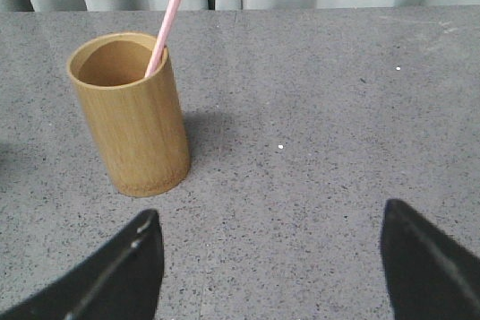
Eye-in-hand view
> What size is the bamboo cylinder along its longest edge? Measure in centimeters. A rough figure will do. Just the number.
15
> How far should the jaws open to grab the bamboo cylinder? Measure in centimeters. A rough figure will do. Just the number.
7
